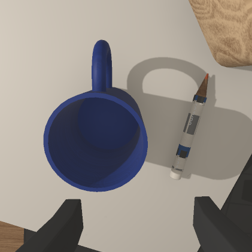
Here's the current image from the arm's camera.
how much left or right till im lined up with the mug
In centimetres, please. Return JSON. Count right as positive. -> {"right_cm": -4.2}
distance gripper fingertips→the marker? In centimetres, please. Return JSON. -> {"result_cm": 12.5}
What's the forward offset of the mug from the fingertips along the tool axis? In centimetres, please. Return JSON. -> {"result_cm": 11.7}
